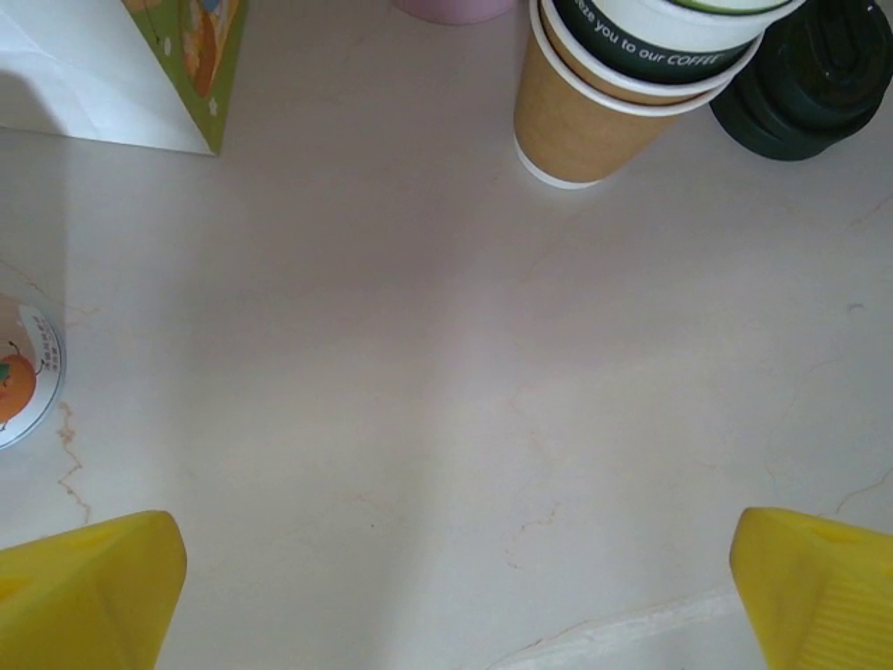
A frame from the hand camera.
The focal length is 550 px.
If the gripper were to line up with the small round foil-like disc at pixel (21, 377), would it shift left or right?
My answer: left.
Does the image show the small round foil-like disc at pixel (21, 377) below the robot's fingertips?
No.
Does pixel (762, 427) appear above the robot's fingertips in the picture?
Yes.
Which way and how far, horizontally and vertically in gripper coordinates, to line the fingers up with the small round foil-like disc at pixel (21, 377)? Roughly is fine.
Shift 18cm left and 4cm down.
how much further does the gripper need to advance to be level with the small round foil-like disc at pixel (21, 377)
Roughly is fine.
It's 12cm.
